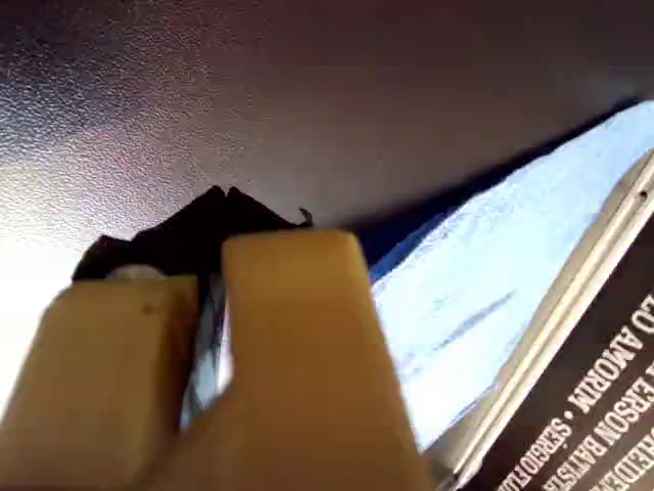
From the viewpoint of this photo, point (647,163) is 17.2 inches away.
